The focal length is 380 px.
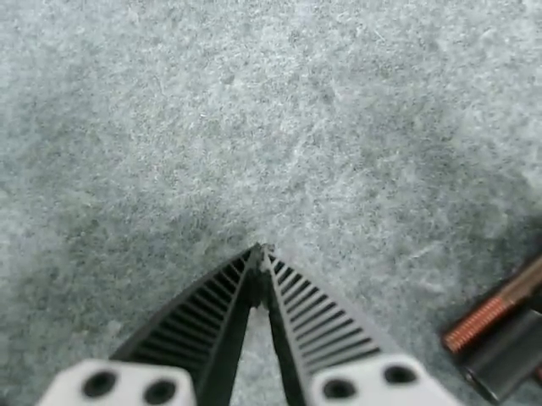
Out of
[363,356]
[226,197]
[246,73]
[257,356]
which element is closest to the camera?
[363,356]

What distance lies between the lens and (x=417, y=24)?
19.9cm

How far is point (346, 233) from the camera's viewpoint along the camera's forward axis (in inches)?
6.52

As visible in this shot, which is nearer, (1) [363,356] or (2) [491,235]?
(1) [363,356]

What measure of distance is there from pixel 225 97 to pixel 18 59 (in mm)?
114

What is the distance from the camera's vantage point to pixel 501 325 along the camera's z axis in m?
0.142

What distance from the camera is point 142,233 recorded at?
0.552ft

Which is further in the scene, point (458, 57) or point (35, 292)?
point (458, 57)

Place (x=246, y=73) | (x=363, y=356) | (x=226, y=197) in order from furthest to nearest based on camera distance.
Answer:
1. (x=246, y=73)
2. (x=226, y=197)
3. (x=363, y=356)

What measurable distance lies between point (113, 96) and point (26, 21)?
7.5cm

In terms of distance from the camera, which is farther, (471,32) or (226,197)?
(471,32)

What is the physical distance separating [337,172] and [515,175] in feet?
0.260

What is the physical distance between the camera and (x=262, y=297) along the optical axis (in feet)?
0.394

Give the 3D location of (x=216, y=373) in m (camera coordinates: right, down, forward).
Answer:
(-0.013, 0.039, 0.088)

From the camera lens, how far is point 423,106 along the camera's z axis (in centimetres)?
18.4

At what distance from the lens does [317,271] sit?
16.1 cm

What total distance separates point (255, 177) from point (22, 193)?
0.108m

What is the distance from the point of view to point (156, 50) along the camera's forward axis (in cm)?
19.9

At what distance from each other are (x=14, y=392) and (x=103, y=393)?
11.1 centimetres

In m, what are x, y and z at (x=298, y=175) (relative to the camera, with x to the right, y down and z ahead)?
(0.013, -0.013, 0.175)

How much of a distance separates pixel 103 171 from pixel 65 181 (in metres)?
0.018

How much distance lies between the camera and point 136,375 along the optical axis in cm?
7.4

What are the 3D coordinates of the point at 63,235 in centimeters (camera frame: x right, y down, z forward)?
(-9.2, 1.4, 16.9)
